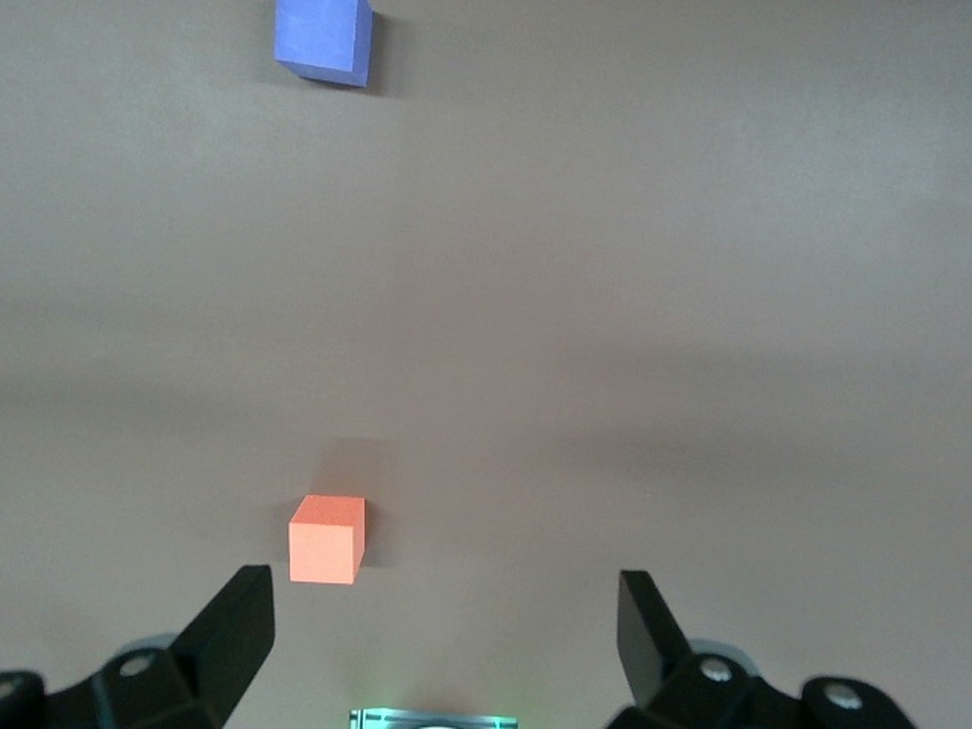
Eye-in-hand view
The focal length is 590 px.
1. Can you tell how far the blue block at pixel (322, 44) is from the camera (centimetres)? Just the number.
44.0
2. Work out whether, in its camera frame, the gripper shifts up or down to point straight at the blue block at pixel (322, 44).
up
